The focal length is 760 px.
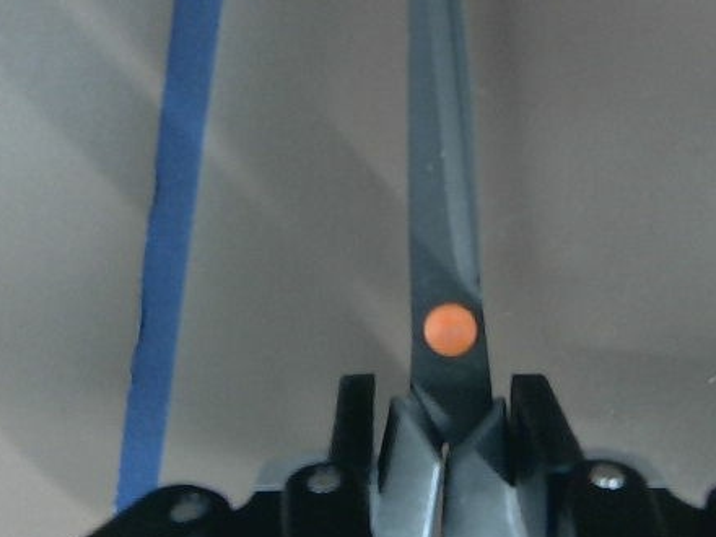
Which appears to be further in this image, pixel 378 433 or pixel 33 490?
pixel 33 490

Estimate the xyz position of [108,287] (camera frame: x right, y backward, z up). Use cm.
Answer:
(-5.6, -17.5, -0.4)

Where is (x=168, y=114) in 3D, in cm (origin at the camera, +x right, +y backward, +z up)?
(-4.1, -16.4, 3.3)

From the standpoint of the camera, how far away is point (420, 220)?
0.457 ft

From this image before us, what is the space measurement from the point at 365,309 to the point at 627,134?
0.067m

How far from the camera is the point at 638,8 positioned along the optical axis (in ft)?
0.485

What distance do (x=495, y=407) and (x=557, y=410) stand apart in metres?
0.012

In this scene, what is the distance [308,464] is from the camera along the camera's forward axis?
0.120m

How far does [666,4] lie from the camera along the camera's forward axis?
14.7 centimetres

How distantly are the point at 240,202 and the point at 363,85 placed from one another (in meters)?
0.037

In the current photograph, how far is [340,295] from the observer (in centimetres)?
16.9

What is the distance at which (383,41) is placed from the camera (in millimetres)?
155

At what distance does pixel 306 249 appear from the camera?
0.167 m

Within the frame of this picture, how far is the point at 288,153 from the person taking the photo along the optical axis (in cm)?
16.3

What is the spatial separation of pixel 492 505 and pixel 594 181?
6.9 cm

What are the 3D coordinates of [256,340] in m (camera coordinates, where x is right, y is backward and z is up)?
(-0.023, -0.174, -0.016)

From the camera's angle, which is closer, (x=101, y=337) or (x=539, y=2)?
(x=539, y=2)

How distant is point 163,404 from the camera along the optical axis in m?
0.180

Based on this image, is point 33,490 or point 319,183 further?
point 33,490

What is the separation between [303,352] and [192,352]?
25 millimetres

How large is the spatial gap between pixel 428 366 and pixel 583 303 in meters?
0.044

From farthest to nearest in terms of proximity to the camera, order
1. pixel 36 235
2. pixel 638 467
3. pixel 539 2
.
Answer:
pixel 36 235
pixel 539 2
pixel 638 467

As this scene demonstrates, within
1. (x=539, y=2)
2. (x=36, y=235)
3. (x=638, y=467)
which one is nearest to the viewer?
(x=638, y=467)
